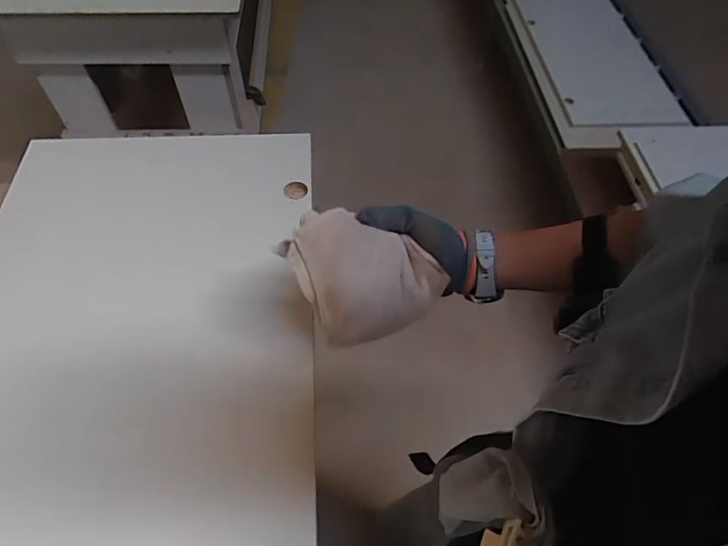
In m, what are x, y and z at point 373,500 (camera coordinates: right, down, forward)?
(0.023, 0.556, 1.180)

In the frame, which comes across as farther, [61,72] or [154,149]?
[61,72]

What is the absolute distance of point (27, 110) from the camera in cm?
154.0

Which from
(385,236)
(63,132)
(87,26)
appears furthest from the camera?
(63,132)

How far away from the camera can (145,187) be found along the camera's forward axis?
0.729 metres

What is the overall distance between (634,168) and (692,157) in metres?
0.143

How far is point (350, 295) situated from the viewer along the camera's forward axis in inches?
17.51

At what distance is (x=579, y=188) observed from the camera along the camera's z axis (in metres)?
1.764

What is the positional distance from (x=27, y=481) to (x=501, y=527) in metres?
0.437

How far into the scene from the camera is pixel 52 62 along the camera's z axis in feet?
4.572

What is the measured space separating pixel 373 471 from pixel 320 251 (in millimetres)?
885

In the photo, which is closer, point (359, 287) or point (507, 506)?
point (507, 506)

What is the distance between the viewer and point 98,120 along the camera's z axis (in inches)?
62.61

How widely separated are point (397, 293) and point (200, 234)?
0.413 meters

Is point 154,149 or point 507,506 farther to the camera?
point 154,149

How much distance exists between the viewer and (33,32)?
1.292 m

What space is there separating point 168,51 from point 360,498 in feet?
4.294

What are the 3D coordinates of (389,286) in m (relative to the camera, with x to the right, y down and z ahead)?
(0.024, 0.013, 0.459)

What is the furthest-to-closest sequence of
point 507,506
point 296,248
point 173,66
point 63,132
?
point 63,132
point 173,66
point 296,248
point 507,506

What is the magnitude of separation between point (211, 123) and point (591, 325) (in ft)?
5.355

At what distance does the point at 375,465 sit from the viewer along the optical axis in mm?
1159

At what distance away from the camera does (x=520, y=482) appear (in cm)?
31.7

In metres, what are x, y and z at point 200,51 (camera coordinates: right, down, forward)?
(-0.463, -0.628, 1.370)
